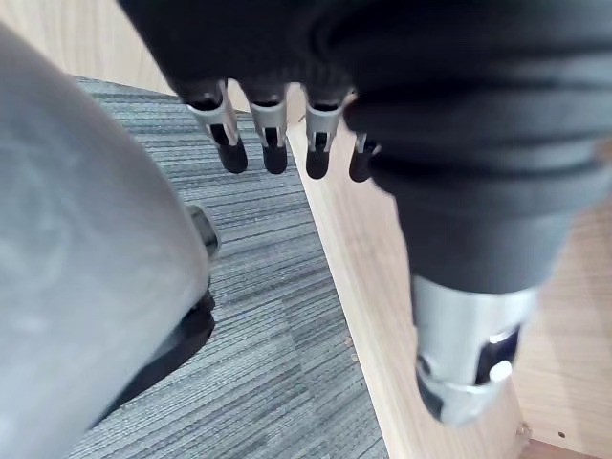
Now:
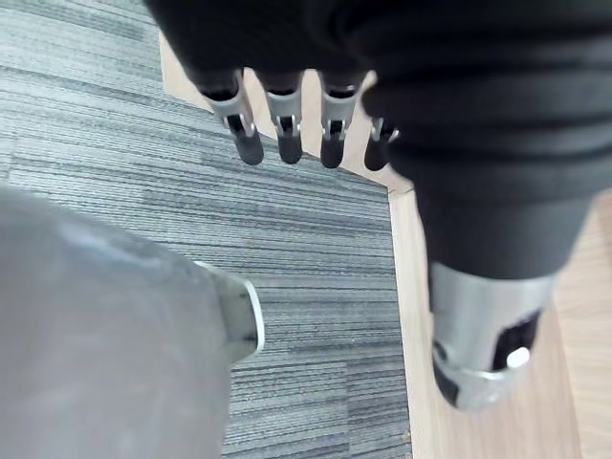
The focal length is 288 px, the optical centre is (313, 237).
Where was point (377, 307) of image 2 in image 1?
[299, 242]
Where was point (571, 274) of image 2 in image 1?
hidden
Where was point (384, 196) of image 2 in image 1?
hidden
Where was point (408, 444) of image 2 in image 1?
[352, 347]
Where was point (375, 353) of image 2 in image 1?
[306, 282]
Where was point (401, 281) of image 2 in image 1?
[316, 213]
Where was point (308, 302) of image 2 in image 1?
[228, 256]
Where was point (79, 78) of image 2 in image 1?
out of view
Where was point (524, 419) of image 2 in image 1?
hidden
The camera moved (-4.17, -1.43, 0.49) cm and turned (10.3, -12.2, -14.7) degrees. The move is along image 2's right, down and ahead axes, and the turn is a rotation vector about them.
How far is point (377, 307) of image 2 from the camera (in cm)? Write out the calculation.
In image 1: (299, 242)
Lens distortion: small
Corrected for the turn = (299, 242) rotated by (-10.3, 12.2, 14.7) degrees = (353, 299)
Parallax in x = 353 - 377 = -24 px
Pixels from centre = 353 - 313 = 40 px
Depth = (focal length * move right - pixels from centre * move ahead) / parallax = (288 * (-4.17) - 40 * 0.49) / (-24) = (-1200.96 - 19.6) / (-24) = -1220.56 / (-24) = 50.9 cm
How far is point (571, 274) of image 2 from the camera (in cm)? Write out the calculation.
In image 1: hidden, so can't triangulate
Depth: about 54.5 cm
